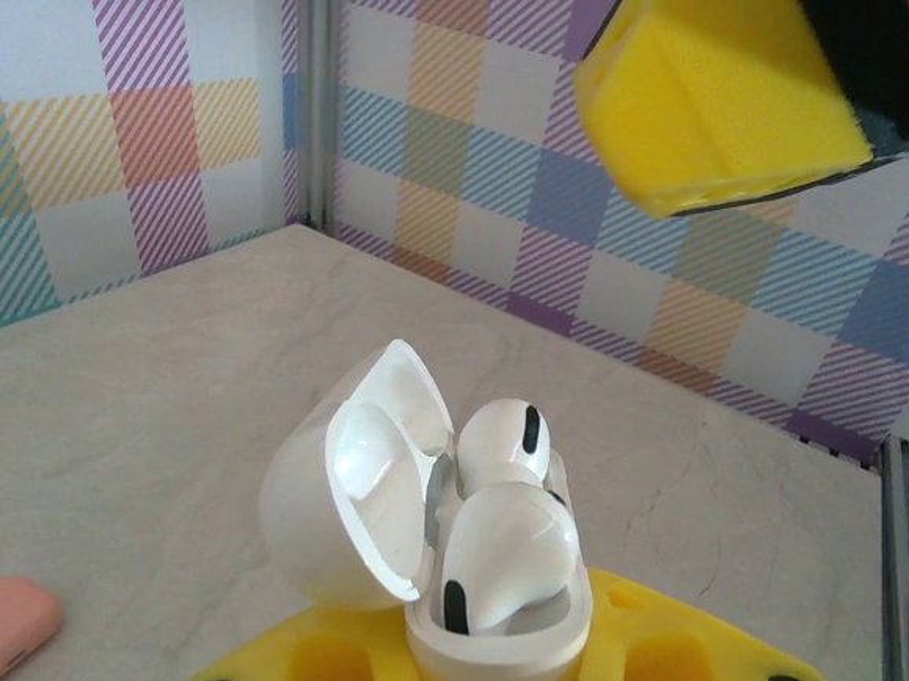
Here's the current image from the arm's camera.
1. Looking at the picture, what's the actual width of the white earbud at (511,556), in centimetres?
1.4
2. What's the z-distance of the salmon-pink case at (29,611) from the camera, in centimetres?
31.0
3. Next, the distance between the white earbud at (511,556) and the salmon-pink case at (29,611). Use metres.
0.356
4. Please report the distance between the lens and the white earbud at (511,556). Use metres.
0.065
